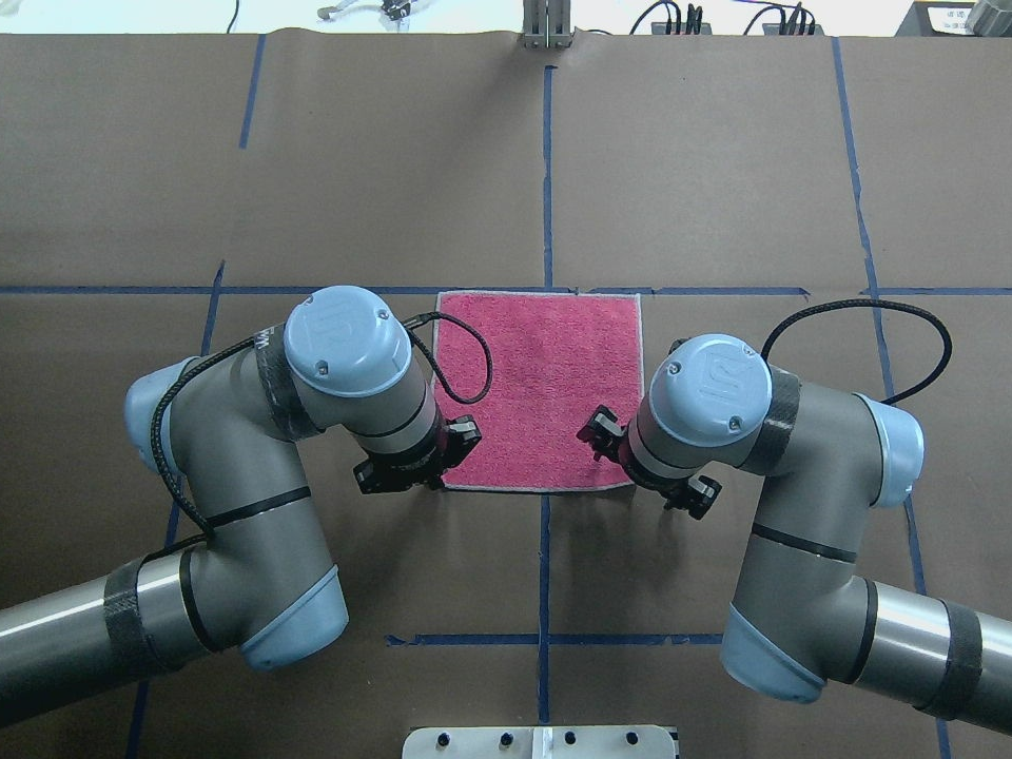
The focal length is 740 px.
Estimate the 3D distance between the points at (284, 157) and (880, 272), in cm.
77.4
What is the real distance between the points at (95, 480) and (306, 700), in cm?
34.2
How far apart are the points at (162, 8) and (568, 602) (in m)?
1.145
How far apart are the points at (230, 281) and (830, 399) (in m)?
0.716
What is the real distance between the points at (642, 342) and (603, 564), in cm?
26.0
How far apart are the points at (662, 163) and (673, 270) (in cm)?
16.3
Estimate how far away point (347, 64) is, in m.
1.021
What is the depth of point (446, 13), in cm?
119.7
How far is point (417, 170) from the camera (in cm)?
95.6
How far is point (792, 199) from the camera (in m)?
0.944
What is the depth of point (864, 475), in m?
0.514
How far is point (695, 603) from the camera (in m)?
0.769
